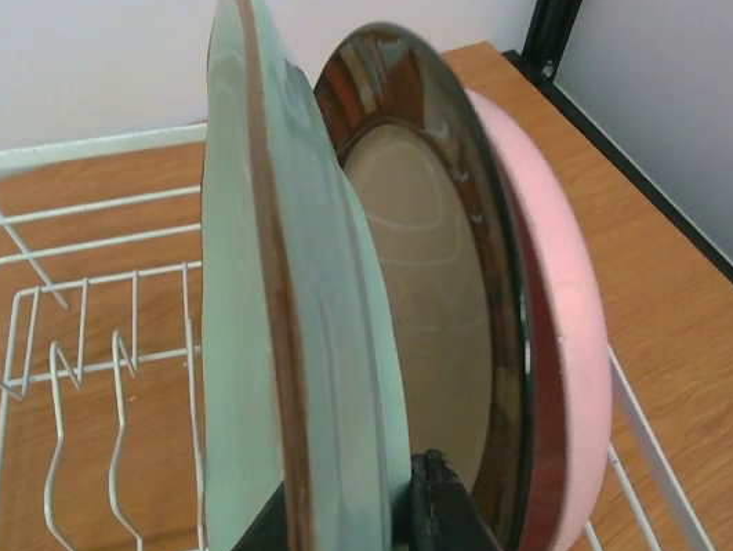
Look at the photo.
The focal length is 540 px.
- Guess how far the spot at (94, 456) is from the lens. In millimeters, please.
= 298
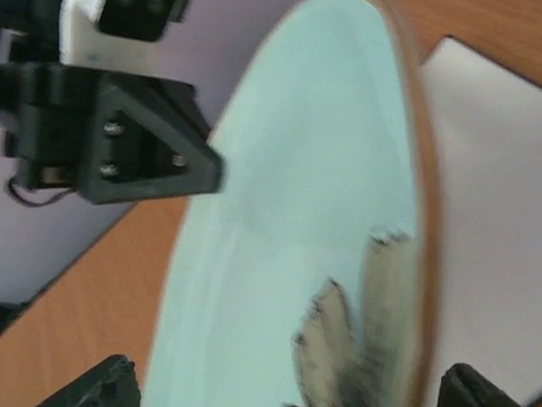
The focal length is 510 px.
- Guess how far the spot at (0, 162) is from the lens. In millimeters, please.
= 534
